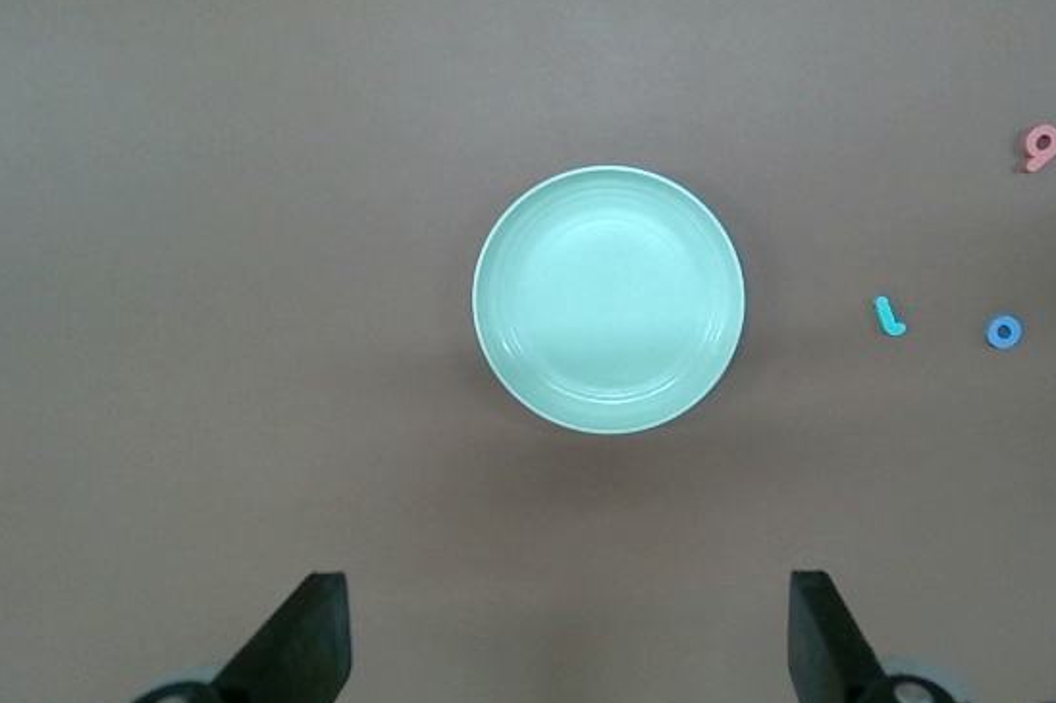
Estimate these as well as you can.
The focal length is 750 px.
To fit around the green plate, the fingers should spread 197 millimetres.
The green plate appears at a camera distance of 563 millimetres.
